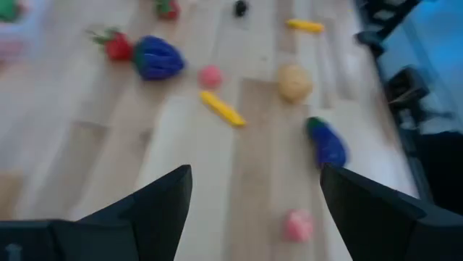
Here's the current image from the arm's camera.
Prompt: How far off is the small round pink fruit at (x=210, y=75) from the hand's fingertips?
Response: 208 millimeters

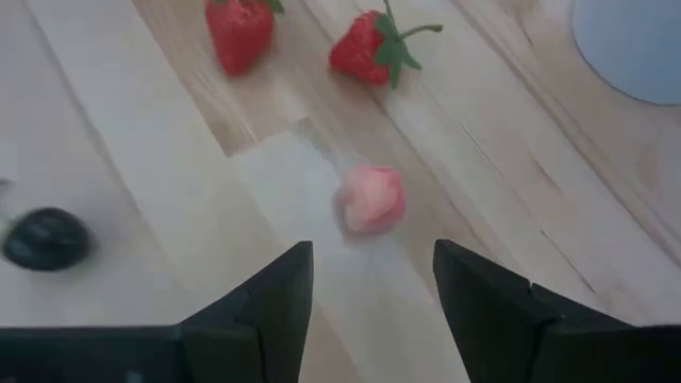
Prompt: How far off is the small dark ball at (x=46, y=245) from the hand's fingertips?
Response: 119 millimeters

